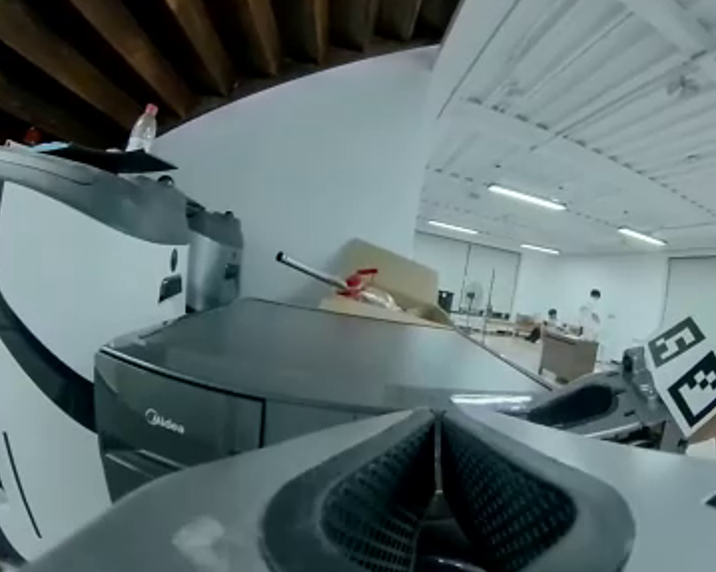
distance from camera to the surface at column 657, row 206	262 centimeters
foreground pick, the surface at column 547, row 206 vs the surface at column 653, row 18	The surface at column 653, row 18
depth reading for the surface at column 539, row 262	507 centimeters
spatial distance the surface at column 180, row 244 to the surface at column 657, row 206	476 centimeters
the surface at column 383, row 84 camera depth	159 centimeters
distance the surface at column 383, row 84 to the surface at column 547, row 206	300 centimeters
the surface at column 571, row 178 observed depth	286 centimeters
